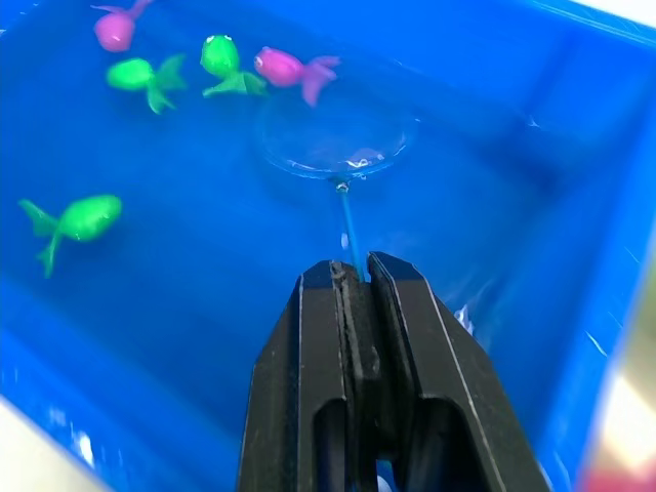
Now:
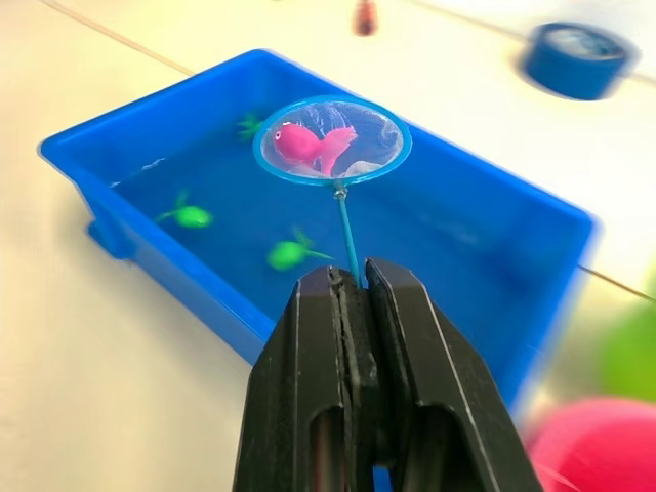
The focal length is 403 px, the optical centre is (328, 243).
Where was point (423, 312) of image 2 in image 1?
on the gripper
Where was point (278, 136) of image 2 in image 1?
moved
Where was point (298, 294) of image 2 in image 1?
on the gripper
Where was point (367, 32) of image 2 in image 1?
out of view
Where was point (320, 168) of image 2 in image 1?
moved
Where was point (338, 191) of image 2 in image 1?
moved
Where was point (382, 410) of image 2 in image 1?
on the gripper
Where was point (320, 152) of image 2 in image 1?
moved
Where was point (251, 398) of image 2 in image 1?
on the gripper
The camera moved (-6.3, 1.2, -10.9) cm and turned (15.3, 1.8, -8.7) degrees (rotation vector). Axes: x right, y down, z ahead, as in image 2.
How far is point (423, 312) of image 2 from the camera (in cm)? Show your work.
In image 1: it moves with the camera, so can't triangulate
Estimated depth ≈ 6.8 cm
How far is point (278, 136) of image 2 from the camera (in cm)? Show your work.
In image 1: it moved, so can't triangulate
Estimated depth ≈ 19.5 cm
